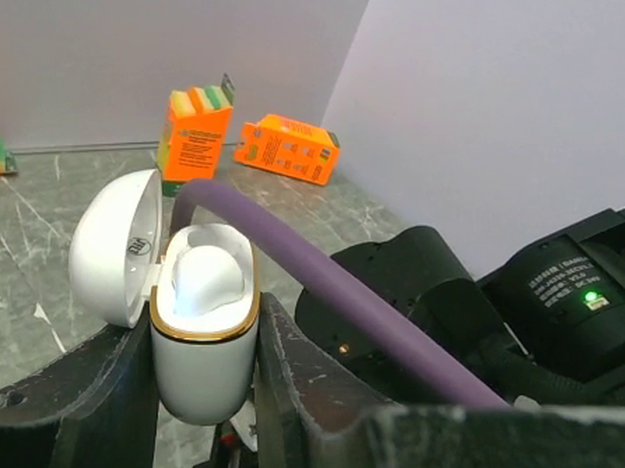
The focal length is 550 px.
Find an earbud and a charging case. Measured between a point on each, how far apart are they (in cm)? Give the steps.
Earbud: pixel (210, 281), depth ≈ 10.6 cm
Charging case: pixel (203, 345), depth ≈ 10.1 cm
Gap in the image plane ≈ 1.2 cm
Depth gap = 10.6 - 10.1 = 0.5 cm
Straight-line distance = √(gap in the image plane² + depth gap²) = √(1.2² + 0.5²) = 1.3 cm
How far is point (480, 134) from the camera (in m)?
0.815
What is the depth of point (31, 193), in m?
0.660
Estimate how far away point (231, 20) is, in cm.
82.0
